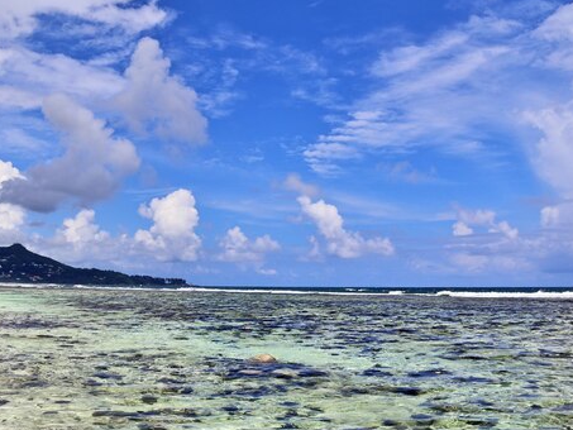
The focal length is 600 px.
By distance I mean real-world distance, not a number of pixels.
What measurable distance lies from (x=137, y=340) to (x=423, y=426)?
19131 millimetres

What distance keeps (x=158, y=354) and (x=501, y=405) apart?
1355 centimetres

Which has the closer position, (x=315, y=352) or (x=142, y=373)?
(x=142, y=373)

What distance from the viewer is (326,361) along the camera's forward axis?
22.2 meters

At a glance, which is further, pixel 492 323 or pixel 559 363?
pixel 492 323

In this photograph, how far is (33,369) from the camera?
62.4ft

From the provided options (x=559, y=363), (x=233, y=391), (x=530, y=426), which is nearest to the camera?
(x=530, y=426)

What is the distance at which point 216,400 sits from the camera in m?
14.9

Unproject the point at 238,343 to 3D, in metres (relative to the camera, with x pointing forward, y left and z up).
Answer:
(28.26, 2.26, -6.06)

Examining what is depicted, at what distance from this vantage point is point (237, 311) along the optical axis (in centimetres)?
5709

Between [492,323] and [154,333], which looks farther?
[492,323]

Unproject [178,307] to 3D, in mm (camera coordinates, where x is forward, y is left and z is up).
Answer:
(63967, 11464, -9935)

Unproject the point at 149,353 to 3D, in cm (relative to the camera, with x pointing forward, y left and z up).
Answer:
(2376, 541, -549)

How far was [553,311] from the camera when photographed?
59.8 m

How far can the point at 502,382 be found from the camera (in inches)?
700

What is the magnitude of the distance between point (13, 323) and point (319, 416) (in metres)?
31.2

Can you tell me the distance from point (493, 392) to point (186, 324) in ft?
89.5

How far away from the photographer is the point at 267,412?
533 inches

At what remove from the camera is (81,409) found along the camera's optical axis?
13.6 metres

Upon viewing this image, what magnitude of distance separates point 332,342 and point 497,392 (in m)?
13.5

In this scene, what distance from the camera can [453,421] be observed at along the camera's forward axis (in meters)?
12.8

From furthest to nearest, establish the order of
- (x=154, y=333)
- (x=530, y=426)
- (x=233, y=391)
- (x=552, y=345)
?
(x=154, y=333), (x=552, y=345), (x=233, y=391), (x=530, y=426)

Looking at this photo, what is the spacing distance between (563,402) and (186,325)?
27.9 m
